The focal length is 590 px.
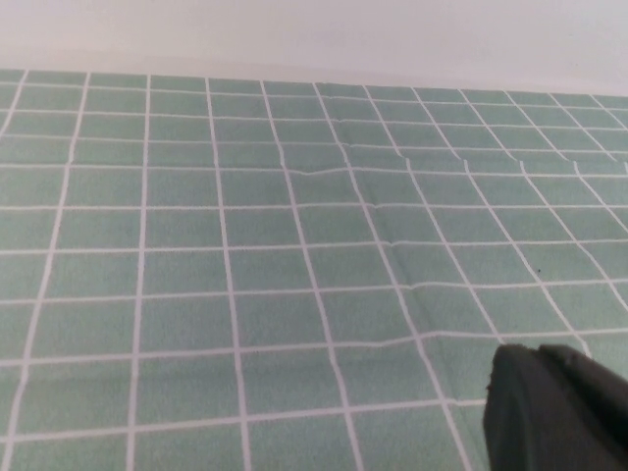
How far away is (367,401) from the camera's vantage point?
303mm

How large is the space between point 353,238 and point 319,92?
23.5 centimetres

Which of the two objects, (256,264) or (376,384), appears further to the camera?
(256,264)

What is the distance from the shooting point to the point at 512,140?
543 millimetres

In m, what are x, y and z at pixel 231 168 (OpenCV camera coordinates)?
(-0.061, -0.058, 0.467)

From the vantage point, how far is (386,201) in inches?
17.69

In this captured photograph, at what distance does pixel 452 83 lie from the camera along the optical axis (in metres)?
0.64

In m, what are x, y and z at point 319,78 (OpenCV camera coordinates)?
(0.011, -0.171, 0.622)

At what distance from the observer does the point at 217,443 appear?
279 millimetres

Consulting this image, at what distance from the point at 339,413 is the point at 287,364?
4.0 cm

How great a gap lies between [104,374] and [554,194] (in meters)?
0.36

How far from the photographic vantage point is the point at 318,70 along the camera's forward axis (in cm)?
61.8

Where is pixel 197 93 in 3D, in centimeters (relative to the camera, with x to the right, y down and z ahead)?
(-10.5, -14.1, 56.6)

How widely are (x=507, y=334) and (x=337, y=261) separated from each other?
113mm

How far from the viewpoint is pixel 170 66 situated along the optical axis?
59.6cm

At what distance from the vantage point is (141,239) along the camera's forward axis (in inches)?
15.33

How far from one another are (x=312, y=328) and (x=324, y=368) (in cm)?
3.0

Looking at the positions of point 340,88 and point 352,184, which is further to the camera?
point 340,88

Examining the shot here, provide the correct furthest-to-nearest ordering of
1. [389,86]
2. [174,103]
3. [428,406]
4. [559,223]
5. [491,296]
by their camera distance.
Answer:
[389,86] → [174,103] → [559,223] → [491,296] → [428,406]

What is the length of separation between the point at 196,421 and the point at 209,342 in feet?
0.16

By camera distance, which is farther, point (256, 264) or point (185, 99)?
point (185, 99)

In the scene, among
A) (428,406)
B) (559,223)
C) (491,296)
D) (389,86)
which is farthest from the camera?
(389,86)

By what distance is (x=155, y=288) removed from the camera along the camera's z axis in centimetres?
35.5
